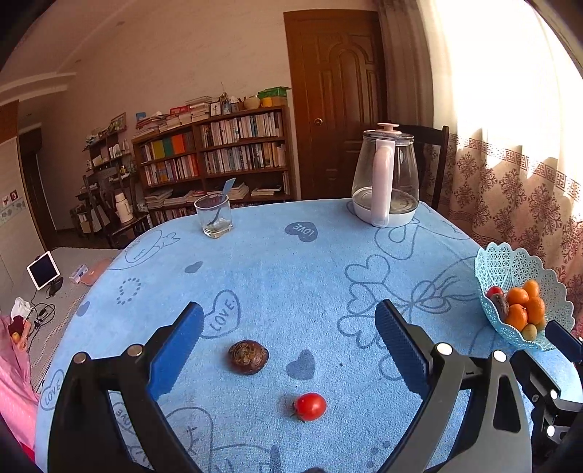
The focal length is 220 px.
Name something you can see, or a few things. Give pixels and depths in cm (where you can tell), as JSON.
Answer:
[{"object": "small red tomato", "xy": [310, 405], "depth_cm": 15.0}, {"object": "tumbler", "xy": [214, 215], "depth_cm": 43.1}, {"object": "wooden door", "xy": [332, 102], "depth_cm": 165.9}, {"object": "tabletop", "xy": [276, 275], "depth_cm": 33.1}, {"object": "wrinkled dark passion fruit", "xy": [248, 357], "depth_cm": 19.8}, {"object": "glass kettle", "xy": [386, 181]}]

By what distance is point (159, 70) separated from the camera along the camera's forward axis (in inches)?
60.19

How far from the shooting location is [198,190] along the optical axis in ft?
6.907

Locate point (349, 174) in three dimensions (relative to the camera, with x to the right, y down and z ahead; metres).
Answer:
(0.550, -0.599, 1.954)

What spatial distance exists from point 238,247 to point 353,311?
23.8 centimetres

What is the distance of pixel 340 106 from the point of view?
1.671 metres

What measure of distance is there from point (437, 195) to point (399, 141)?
89.4 cm

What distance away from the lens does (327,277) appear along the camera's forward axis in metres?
0.318

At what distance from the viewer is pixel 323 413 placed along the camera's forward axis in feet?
0.492

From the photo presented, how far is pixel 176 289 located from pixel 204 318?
0.277ft

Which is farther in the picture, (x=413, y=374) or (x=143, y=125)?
(x=143, y=125)

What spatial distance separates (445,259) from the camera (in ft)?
1.031

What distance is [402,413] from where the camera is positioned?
0.461ft

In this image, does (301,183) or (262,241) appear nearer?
(262,241)

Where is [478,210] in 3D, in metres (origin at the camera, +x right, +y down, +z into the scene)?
(0.821, -0.126, 0.712)

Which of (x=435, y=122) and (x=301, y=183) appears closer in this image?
(x=435, y=122)

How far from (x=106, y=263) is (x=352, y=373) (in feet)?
4.679

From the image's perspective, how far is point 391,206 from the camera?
40.3cm
